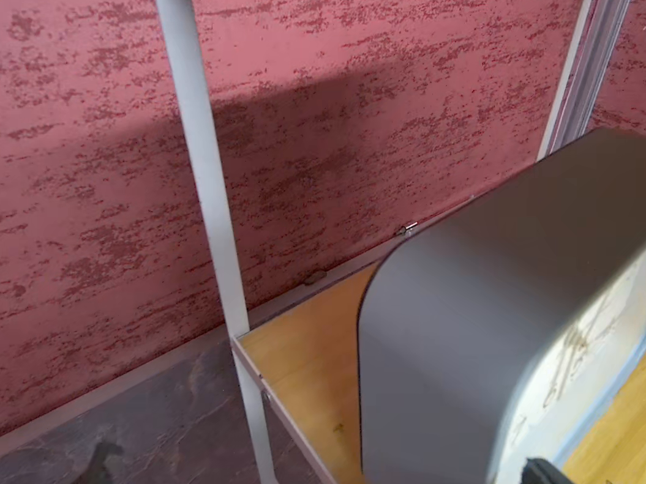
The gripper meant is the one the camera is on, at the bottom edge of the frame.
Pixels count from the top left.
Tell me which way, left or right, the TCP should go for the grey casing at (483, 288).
right
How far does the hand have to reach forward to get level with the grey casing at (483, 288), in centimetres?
about 1.9 centimetres
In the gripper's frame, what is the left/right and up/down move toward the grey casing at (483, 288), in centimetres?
right 3.8 centimetres, up 3.7 centimetres
